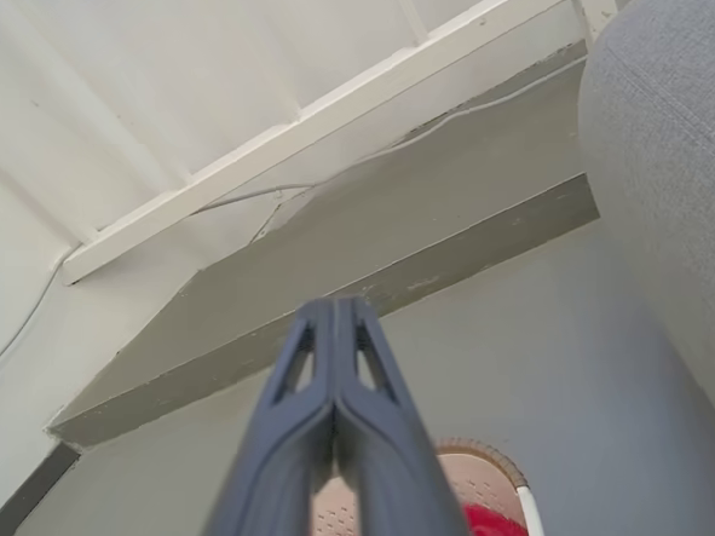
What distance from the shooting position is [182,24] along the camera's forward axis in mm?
948

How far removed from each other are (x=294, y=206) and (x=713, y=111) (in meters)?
0.83

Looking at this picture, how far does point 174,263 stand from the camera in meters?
1.08

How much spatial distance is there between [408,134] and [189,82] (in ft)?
1.30

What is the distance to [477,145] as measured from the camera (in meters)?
0.90

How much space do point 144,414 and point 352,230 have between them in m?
0.46

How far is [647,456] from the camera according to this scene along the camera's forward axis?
0.53 meters

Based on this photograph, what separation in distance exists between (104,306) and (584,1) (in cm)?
87.0

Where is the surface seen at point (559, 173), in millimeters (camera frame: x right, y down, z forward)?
(252, -118, 755)

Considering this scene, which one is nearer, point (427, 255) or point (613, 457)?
point (613, 457)

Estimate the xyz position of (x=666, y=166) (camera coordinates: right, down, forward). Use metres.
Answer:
(0.176, -0.058, 0.347)

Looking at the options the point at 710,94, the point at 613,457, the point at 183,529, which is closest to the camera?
the point at 710,94

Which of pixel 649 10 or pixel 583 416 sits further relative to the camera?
pixel 583 416

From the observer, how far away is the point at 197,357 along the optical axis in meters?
0.89

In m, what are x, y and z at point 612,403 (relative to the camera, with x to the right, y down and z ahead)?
(0.245, 0.130, 0.582)

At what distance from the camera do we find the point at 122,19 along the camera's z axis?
935mm

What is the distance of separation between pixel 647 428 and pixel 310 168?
0.71 metres

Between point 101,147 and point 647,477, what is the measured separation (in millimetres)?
900

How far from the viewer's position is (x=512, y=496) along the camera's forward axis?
18.07 inches

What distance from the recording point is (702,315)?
350mm

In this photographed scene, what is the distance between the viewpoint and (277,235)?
1.05m

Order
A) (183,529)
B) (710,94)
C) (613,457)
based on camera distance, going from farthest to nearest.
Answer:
1. (183,529)
2. (613,457)
3. (710,94)
